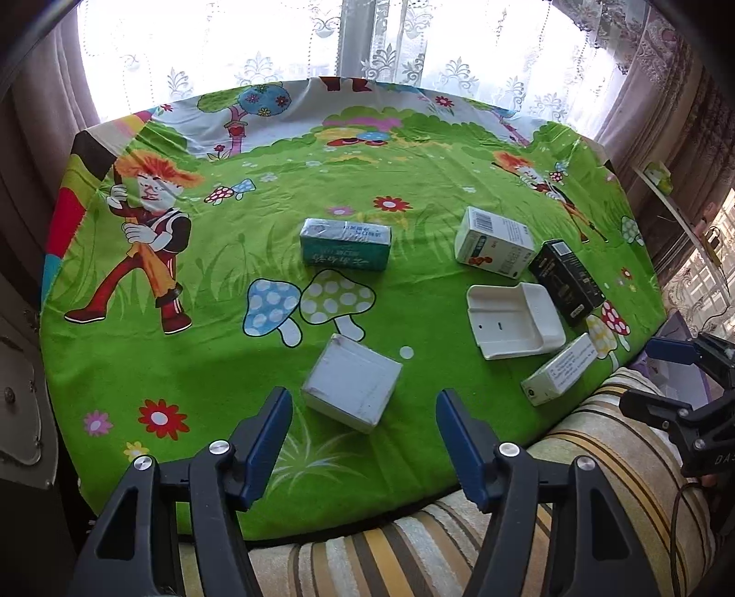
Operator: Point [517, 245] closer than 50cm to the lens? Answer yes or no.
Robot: yes
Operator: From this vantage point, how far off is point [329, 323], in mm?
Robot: 203mm
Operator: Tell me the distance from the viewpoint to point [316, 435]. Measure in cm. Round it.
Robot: 16cm
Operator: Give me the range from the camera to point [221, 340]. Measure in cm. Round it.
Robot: 19cm
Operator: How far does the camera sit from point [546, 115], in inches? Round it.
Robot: 23in
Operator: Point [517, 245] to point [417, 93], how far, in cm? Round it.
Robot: 48cm
